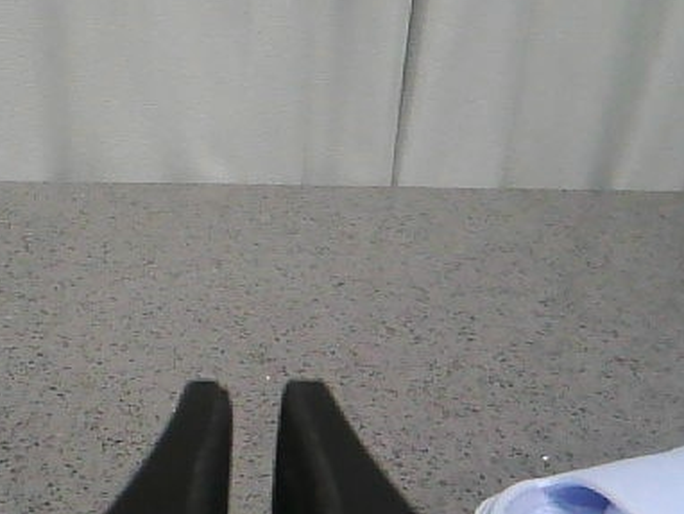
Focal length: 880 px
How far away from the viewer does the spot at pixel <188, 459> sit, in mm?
approximately 91 mm
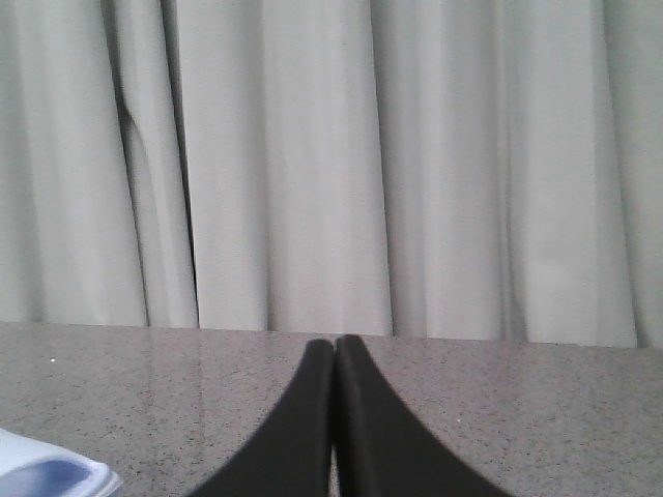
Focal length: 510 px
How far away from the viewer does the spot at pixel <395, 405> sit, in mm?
approximately 84 mm
